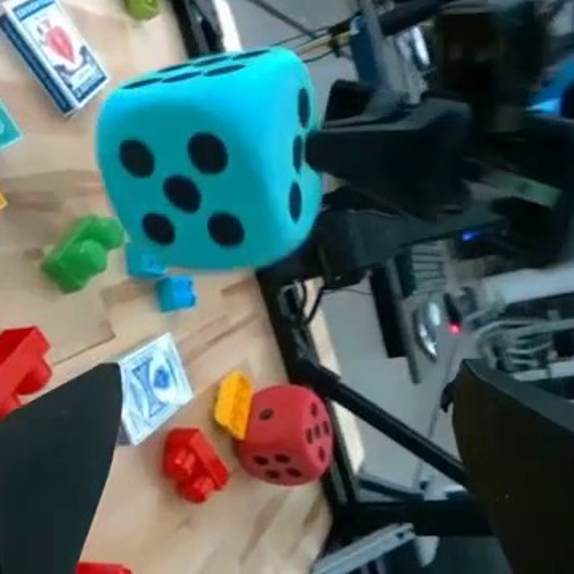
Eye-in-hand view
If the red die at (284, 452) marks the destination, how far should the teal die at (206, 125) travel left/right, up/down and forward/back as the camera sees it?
Right 6 cm / down 22 cm / forward 33 cm.
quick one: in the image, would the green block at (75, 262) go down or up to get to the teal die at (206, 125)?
Up.
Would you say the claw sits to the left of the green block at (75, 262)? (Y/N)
N.
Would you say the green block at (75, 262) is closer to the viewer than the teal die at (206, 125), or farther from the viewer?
Farther.
